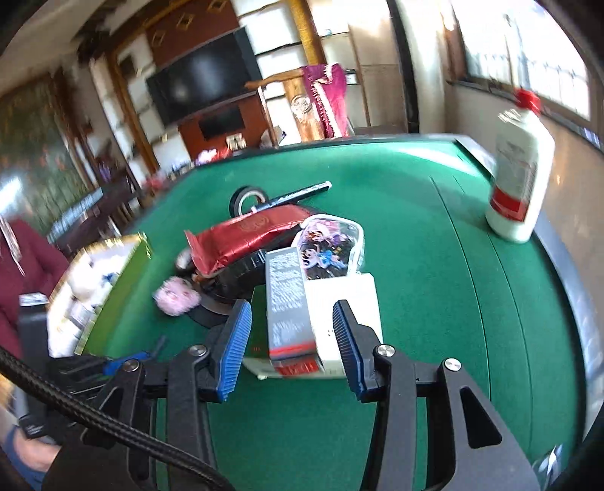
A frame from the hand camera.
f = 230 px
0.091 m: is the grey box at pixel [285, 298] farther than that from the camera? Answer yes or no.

Yes.

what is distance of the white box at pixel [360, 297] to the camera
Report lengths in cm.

Somewhere near 16.4 cm.

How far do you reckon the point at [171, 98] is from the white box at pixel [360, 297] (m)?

Around 2.526 m.

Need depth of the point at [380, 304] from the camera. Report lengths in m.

About 0.202 m from the camera.

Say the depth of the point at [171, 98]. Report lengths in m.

The camera is 1.742 m from the point at [171, 98].

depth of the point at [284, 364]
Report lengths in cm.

I'd say 11.6 cm.

